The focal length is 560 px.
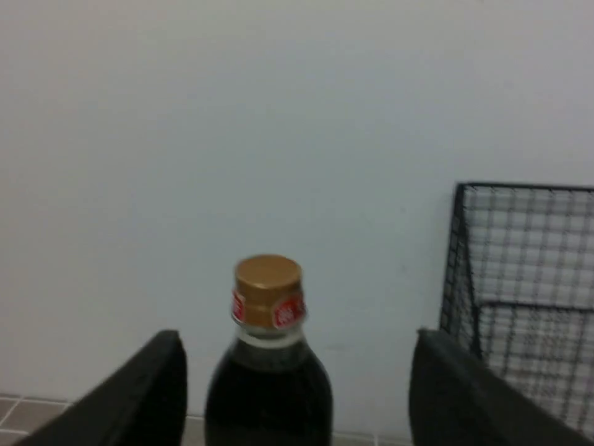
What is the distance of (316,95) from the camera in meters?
0.404

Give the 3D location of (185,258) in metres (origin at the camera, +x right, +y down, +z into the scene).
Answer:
(-0.093, 0.030, 0.461)

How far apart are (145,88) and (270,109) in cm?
9.6

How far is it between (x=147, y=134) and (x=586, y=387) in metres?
0.407

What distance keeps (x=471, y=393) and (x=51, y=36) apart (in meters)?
0.425

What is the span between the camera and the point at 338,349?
18.72 inches

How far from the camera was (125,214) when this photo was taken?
0.453 metres

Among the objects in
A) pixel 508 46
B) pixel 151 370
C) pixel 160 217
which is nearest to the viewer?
pixel 151 370

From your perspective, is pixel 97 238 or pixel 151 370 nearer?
pixel 151 370

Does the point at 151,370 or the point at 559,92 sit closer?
the point at 151,370

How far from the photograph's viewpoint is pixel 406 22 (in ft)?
1.262

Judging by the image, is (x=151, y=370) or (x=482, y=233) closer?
(x=151, y=370)

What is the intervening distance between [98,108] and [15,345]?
0.245 metres

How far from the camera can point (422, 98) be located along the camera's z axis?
39.8 cm

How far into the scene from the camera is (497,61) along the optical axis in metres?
0.386

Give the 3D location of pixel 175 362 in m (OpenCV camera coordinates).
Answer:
(-0.023, 0.026, 0.104)

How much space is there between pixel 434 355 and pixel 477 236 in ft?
1.117

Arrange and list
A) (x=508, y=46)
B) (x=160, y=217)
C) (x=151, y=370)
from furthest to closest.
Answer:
(x=160, y=217), (x=508, y=46), (x=151, y=370)

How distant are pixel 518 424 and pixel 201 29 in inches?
14.79

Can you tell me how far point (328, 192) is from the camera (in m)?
0.427

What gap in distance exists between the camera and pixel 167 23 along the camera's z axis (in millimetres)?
403

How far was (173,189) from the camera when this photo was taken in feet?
1.446

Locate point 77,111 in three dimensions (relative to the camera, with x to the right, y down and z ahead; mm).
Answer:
(-169, -86, 430)
